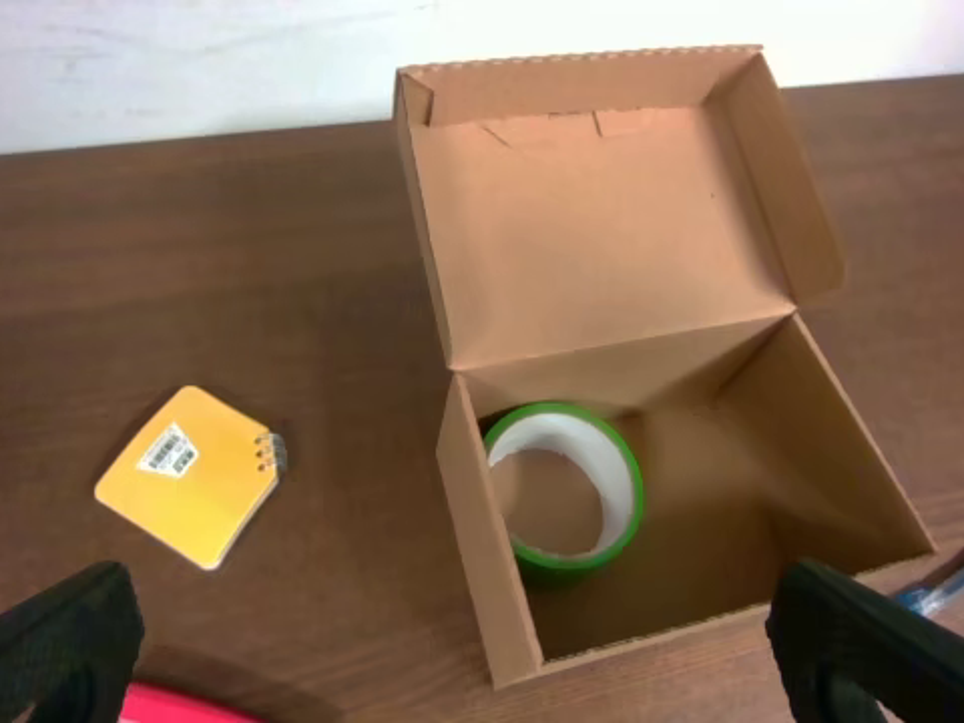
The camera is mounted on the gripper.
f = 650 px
**What's the depth of the cardboard box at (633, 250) in this frame? Round it. Write numbers in words.**
Thirty-four centimetres.

**What's the depth of the tape roll in this frame? Round it. Write numbers in words.**
Thirty-seven centimetres.

**What's the depth of the yellow pack in this frame? Round it. Write numbers in words.**
Thirty-five centimetres.

**What lateral offset separates the tape roll from the gripper's fingertips? Round it. Write numbers in words.**
Right: five centimetres.

**What lateral offset do the fingertips have to make up to be aligned with the yellow pack? Round it. Write numbers in words.**
Left: fifteen centimetres.

**Sideways distance, fingertips to the cardboard box? Round it. Write numbers in words.**
Right: nine centimetres.

